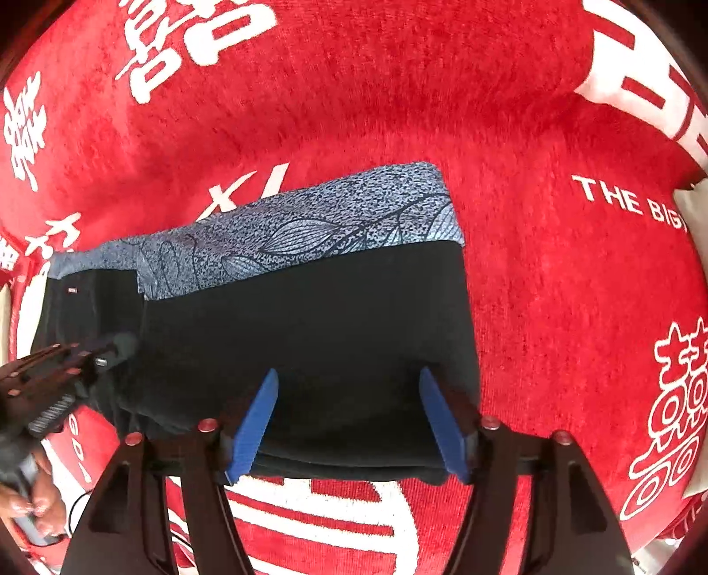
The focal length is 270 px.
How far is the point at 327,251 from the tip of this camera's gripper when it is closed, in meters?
0.062

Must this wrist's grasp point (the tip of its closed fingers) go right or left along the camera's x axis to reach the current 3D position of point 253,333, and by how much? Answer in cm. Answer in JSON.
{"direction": "left", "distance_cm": 5.2}

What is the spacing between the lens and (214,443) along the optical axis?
0.067 meters

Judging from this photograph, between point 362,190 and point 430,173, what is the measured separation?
3.8cm

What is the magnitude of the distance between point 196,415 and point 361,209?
146 millimetres

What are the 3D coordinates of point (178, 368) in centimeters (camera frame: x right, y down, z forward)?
(-10.8, 4.2, 14.4)

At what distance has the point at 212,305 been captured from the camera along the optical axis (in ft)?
0.489

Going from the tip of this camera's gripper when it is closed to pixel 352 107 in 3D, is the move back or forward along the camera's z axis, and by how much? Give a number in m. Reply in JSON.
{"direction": "forward", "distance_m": 0.043}

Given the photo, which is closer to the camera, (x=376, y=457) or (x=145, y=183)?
(x=376, y=457)

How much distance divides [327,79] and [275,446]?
22.8 centimetres

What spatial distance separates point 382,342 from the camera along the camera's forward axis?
11.7cm

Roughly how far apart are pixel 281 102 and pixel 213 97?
0.057 metres

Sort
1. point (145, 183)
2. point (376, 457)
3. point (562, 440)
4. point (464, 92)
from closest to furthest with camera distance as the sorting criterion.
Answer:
point (562, 440), point (376, 457), point (464, 92), point (145, 183)

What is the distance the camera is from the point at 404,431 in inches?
4.04

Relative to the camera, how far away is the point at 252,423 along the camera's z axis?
82mm

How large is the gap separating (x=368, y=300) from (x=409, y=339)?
25mm

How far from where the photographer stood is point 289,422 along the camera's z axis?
0.113 metres

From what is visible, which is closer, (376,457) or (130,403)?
(376,457)

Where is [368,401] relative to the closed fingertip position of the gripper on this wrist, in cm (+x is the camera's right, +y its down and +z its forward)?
(0.7, 0.6, -1.9)

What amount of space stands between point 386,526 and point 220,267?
18.5 cm

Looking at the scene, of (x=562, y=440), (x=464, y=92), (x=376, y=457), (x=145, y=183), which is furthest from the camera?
(x=145, y=183)

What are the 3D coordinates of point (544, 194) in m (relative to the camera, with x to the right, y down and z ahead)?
(0.146, -0.080, 0.155)

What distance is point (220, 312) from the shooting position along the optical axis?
146 mm

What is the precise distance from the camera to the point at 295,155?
214 millimetres

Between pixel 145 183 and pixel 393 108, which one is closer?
pixel 393 108

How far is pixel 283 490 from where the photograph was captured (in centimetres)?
13.8

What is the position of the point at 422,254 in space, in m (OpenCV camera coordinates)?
(0.033, -0.022, 0.123)
